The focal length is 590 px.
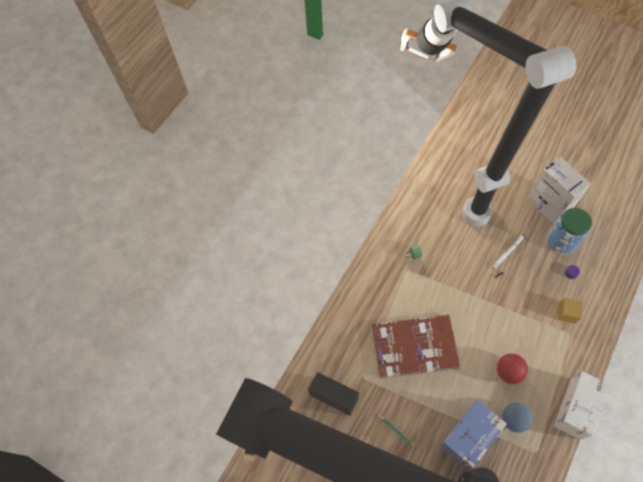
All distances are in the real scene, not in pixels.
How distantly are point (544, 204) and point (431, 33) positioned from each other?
545 millimetres

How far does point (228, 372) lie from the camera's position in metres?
2.360

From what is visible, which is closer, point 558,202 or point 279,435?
point 279,435

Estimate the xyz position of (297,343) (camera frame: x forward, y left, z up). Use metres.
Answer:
(2.397, 0.097, -0.415)

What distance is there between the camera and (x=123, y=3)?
7.520 ft

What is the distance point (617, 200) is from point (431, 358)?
2.307 feet

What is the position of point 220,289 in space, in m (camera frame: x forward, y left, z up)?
(2.510, 0.422, -0.203)

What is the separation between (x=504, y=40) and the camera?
112.3 centimetres

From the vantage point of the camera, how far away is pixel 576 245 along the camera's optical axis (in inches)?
58.90

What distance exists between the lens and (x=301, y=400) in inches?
55.80

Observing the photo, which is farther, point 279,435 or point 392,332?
point 392,332

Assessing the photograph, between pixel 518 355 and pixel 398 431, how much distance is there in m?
0.334

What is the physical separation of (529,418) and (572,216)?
1.656 ft

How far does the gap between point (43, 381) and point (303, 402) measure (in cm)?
143.2

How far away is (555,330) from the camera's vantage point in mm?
1462

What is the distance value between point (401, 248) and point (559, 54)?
684 mm

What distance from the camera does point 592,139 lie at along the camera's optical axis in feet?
5.568

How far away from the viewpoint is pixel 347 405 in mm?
1335

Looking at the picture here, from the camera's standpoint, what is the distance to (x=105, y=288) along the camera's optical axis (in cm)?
253.3

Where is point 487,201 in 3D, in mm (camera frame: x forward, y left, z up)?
(1498, -423, 101)
